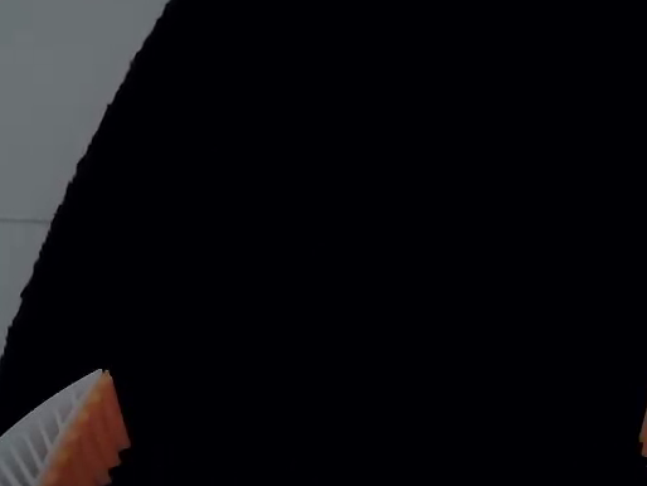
Q1. Who's farther from the camera here, point (74, 146) or point (39, 442)?
A1. point (74, 146)

Q2. Can you measure point (25, 144) to point (74, 146)?
A2. ~1.5 in

Q3. Has point (126, 59) got more than 7 in of space between it and the camera?
A3. yes

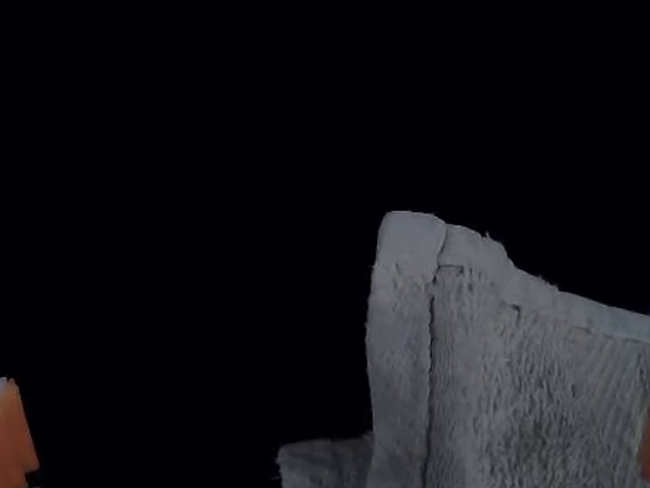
Q4. Who's farther from the camera here, point (15, 417) or point (467, 387)?
A4. point (467, 387)

Q5. Can you measure point (541, 339) to point (442, 443)?
A5. ~1.4 in

Q6. Has point (325, 437) got more than 20 in of space between it and the camera?
A6. no

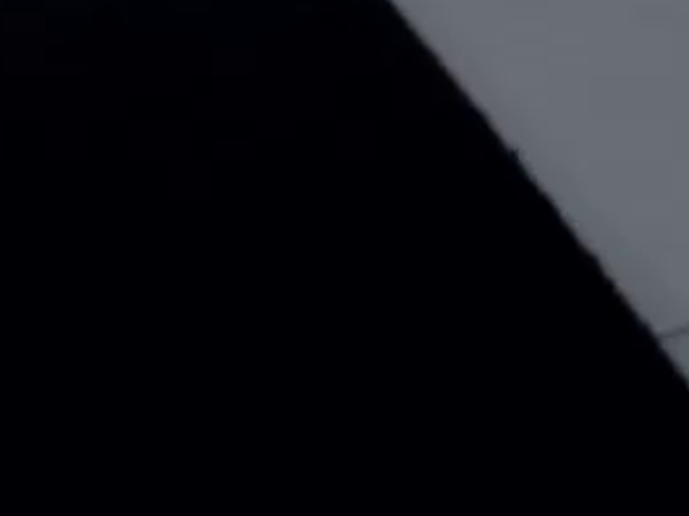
Q7. Can you measure point (619, 150) to point (564, 51)?
A7. ~3.6 in

Q8. Has point (624, 140) got more than 17 in of space between it and the camera?
A8. yes

